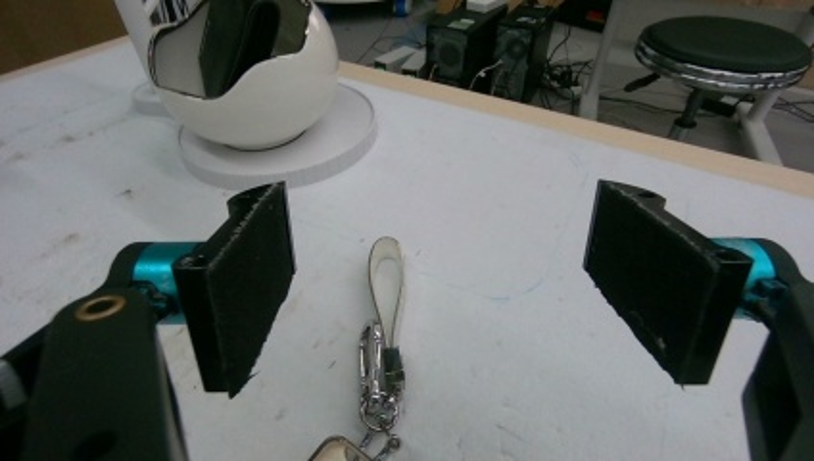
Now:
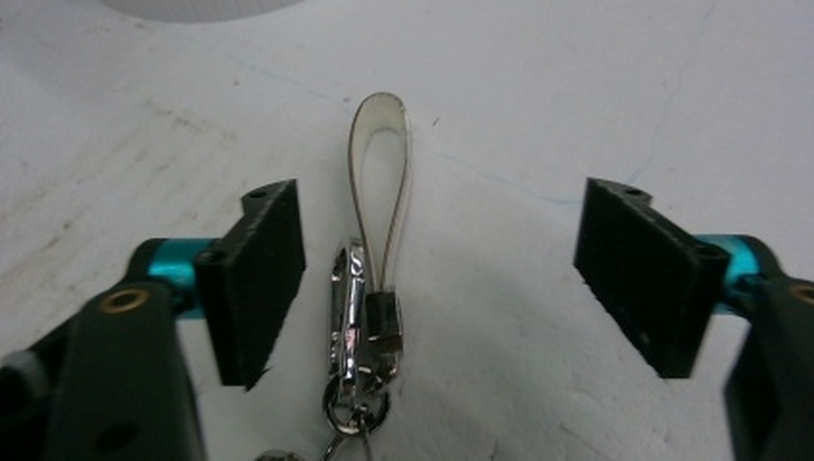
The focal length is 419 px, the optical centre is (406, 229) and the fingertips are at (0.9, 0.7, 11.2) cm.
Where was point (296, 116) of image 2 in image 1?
[331, 251]
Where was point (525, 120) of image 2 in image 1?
[473, 250]
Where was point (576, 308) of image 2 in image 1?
[505, 360]
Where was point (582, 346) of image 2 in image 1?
[509, 381]
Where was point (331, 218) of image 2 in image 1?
[356, 311]
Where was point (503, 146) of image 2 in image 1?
[460, 266]
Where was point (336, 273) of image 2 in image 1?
[363, 341]
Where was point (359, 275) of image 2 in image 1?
[378, 340]
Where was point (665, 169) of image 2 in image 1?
[557, 277]
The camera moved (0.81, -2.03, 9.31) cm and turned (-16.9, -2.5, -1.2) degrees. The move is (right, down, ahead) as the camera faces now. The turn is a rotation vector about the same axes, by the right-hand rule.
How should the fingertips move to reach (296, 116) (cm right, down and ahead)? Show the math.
Match in image 1: (331, 251)
Lens distortion: small
Without the rotation = (331, 251) rotated by (16.9, 2.5, 1.2) degrees = (349, 124)
Disparity in x = 349 − 296 = 53 px
Pixels from centre = 349 − 406 = -57 px
Depth = (focal length × move right − pixels from centre × move ahead) ÷ disparity = (419 × 0.81 − (-57) × 9.31) ÷ 53 = (339.39 − (-530.67)) ÷ 53 = 870.06 ÷ 53 = 16.4 cm
Right of the camera = (x − centre x) × depth ÷ focal length = (296 − 406) × 16.4 ÷ 419 = -4.3 cm
Down from the camera = (y − centre y) × depth ÷ focal length = (116 − 229) × 16.4 ÷ 419 = -4.4 cm
Offset = (right, down, depth) − fingertips = (-4.3, -4.4, 16.4) − (0.9, 0.7, 11.2) = (-5.2, -5.1, 5.2) cm
If I closed now, would that point be between the fingertips? no
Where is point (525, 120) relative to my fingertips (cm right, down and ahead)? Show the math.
Match in image 1: (473, 250)
Lens distortion: small
Without the rotation = (473, 250) rotated by (16.9, 2.5, 1.2) degrees = (495, 126)
Disparity in x = 495 − 525 = -30 px
Pixels from centre = 495 − 406 = 89 px
Depth = (focal length × move right − pixels from centre × move ahead) ÷ disparity = (419 × 0.81 − 89 × 9.31) ÷ (-30) = (339.39 − 828.59) ÷ (-30) = -489.2 ÷ (-30) = 16.3 cm
Right of the camera = (x − centre x) × depth ÷ focal length = (525 − 406) × 16.3 ÷ 419 = 4.6 cm
Down from the camera = (y − centre y) × depth ÷ focal length = (120 − 229) × 16.3 ÷ 419 = -4.2 cm
Offset = (right, down, depth) − fingertips = (4.6, -4.2, 16.3) − (0.9, 0.7, 11.2) = (3.7, -4.9, 5.1) cm
If I closed now, would that point be between the fingertips? no
